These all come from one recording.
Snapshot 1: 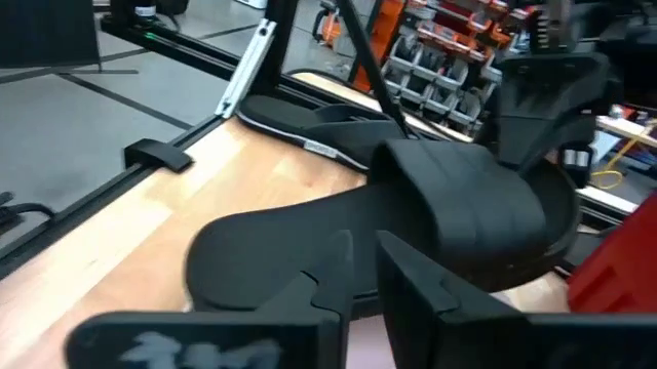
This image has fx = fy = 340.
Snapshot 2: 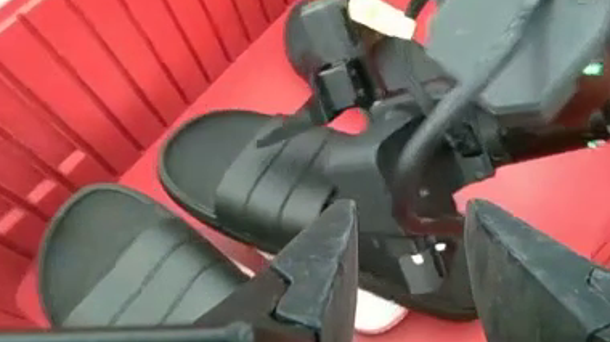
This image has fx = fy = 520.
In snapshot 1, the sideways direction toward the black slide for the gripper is right.
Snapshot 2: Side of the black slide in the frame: left.
